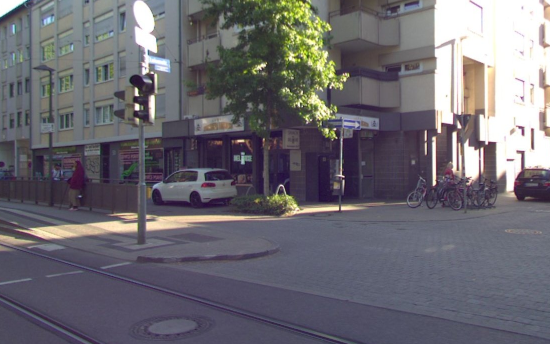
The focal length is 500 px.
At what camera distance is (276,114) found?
1886 centimetres

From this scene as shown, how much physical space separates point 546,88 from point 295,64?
80.0 feet

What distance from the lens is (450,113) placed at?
2139 centimetres

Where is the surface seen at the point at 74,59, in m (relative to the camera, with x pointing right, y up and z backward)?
(-14.51, 7.97, -37.41)

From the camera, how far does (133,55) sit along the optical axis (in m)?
31.3

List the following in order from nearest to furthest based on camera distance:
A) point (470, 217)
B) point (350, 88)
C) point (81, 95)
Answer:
point (470, 217)
point (350, 88)
point (81, 95)

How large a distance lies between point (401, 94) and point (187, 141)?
1219cm

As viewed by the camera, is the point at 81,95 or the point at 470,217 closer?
the point at 470,217

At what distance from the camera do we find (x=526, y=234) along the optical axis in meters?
10.5

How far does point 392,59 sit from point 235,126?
296 inches

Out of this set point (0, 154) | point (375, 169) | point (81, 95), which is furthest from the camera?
point (0, 154)

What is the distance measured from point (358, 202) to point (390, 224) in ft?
26.2

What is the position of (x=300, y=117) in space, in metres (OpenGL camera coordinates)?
(0.85, 1.71, -16.13)

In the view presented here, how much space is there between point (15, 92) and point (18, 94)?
1.05 feet

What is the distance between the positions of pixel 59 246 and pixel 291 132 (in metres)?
12.2

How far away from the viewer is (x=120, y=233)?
11534 mm

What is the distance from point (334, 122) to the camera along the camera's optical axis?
54.1 feet

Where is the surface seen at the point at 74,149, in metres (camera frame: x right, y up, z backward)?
(-14.59, 1.62, -37.79)

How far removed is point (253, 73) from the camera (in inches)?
626

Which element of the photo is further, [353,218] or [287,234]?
[353,218]

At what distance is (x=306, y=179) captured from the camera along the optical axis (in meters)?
20.9

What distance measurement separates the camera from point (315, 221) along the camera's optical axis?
45.3 ft
